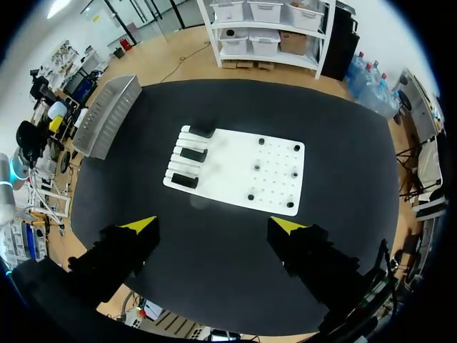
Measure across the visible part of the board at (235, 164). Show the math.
Actual size ≈ 15.7 cm
Edge pixels: (229, 203), (242, 132)
Size in the image = sqrt((242 - 229)^2 + (203 - 132)^2) = 72 px
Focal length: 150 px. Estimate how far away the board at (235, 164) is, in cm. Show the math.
Depth = focal length * actual size / size in the image = 150 * 15.7 / 72 = 32.7 cm
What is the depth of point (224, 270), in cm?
25.8
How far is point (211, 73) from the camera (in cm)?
148.9
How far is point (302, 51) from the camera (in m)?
1.083
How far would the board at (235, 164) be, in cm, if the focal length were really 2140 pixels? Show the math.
Depth = focal length * actual size / size in the image = 2140 * 15.7 / 72 = 466.6 cm
